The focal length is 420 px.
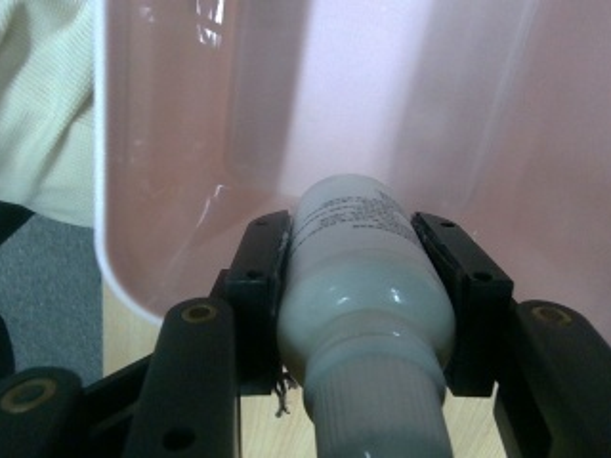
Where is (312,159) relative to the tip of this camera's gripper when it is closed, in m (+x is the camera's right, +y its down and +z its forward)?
(-0.006, -0.045, 0.119)

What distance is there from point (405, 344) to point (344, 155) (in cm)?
17.7

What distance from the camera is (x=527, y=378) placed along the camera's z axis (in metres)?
0.064

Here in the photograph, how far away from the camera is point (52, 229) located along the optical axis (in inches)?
35.54

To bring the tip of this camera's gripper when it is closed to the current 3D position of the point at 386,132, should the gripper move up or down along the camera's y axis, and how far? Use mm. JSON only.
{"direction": "up", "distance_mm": 59}

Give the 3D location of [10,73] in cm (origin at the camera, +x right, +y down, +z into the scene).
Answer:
(-17.1, -9.0, 24.0)

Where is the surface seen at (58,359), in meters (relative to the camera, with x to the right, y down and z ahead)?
(-0.627, 0.332, 1.051)

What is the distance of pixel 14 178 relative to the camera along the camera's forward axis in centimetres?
27.7

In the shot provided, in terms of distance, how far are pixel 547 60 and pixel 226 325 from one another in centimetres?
21.6

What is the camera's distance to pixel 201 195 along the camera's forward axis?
22.8 centimetres

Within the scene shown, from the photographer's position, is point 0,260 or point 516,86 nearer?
point 516,86

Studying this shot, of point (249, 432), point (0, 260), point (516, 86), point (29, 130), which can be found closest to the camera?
point (516, 86)

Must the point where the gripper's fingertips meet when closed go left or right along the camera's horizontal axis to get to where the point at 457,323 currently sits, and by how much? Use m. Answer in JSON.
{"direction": "right", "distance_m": 0.018}

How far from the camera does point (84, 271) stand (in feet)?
3.097

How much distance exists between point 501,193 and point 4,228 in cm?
48.2

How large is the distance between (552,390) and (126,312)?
0.269 metres

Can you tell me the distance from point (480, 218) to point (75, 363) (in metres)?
1.120

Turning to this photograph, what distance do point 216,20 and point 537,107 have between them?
170 millimetres

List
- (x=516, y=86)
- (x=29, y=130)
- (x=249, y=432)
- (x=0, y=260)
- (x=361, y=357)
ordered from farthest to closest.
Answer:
(x=0, y=260) > (x=249, y=432) > (x=29, y=130) > (x=516, y=86) > (x=361, y=357)

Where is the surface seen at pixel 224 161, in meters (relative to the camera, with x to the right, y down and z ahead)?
(-0.045, -0.038, 0.233)

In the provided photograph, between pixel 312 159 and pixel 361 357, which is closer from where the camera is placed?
pixel 361 357

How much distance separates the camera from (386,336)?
63 mm

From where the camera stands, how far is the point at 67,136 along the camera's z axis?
0.852ft

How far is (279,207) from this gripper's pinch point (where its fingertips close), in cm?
13.5

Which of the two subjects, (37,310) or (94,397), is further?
(37,310)

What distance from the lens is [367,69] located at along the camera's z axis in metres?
0.212

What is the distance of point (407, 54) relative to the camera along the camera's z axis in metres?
0.209
